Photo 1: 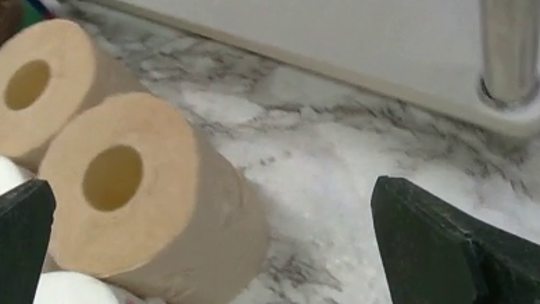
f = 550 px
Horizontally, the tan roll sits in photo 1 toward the left.
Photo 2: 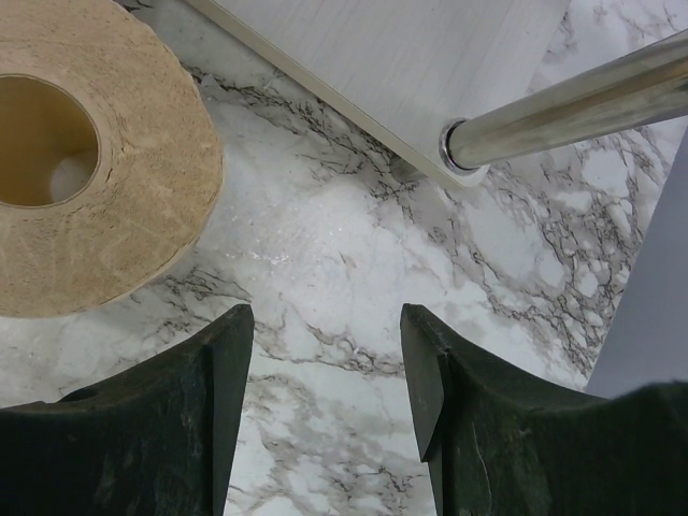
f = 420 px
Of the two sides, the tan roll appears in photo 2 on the left.
